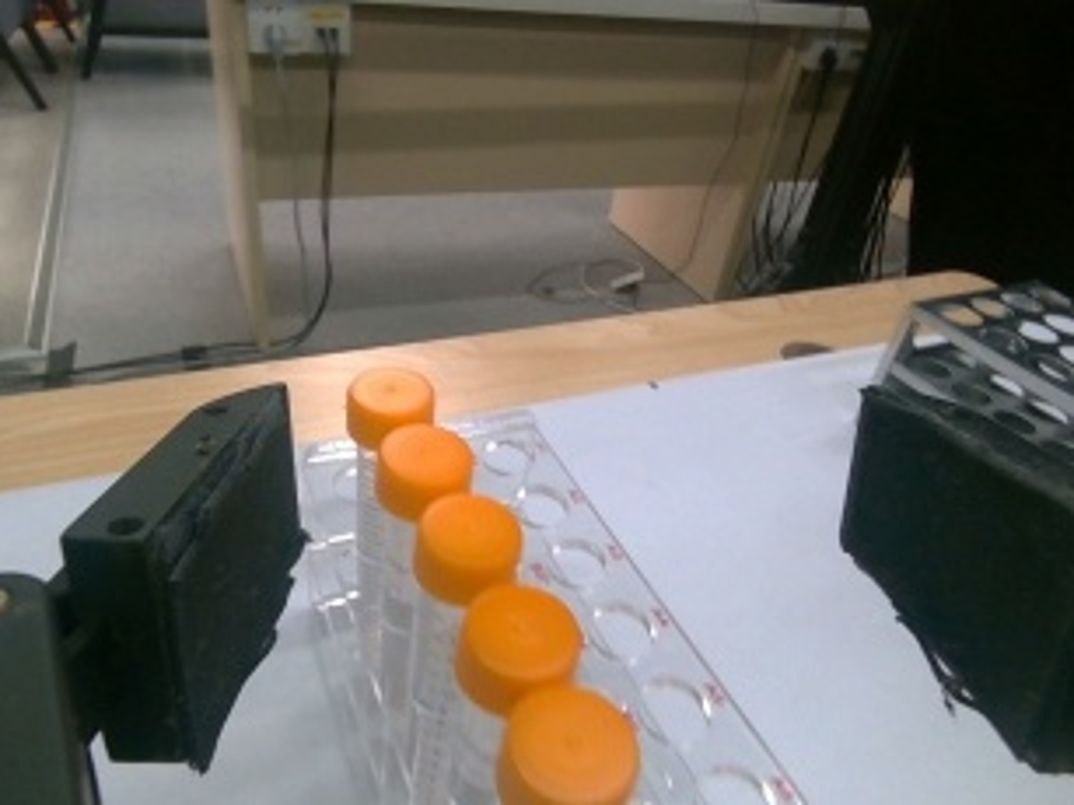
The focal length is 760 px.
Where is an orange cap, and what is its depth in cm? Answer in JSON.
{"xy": [568, 757], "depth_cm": 11.0}
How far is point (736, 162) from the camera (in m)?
1.727
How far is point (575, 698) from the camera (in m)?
0.118
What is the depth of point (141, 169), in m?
2.420
